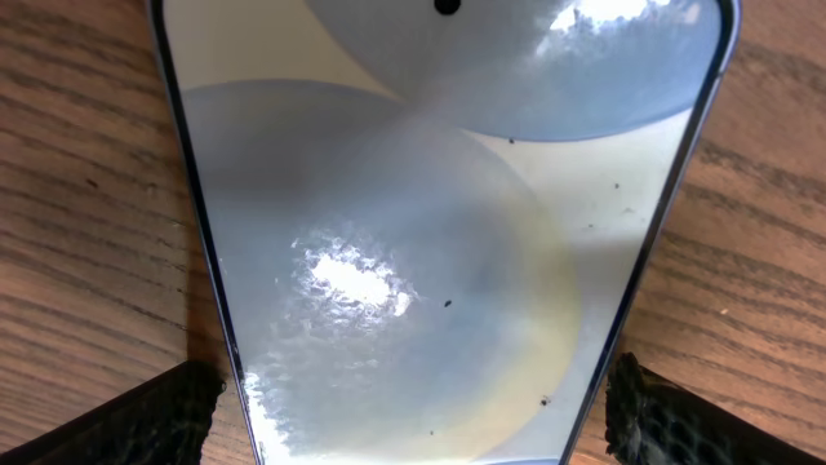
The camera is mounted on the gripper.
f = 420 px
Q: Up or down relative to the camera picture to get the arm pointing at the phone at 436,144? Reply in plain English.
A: Move up in the image.
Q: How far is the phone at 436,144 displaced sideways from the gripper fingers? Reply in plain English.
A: Approximately 0.2 inches right.
